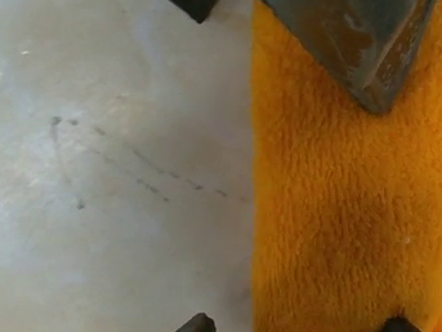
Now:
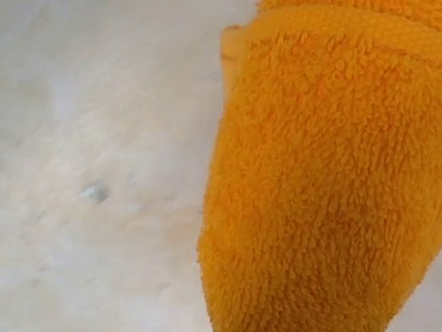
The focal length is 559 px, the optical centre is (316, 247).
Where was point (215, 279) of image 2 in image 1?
moved
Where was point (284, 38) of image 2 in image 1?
moved
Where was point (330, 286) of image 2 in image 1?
moved
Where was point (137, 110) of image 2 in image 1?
out of view
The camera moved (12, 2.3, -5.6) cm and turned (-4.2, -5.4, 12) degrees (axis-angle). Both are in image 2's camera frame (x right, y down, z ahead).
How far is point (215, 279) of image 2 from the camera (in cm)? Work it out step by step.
Same point in image 1: it moved, so can't triangulate
Estimated depth ≈ 11.9 cm
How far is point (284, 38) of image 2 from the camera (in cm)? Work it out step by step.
Same point in image 1: it moved, so can't triangulate
Estimated depth ≈ 11.4 cm
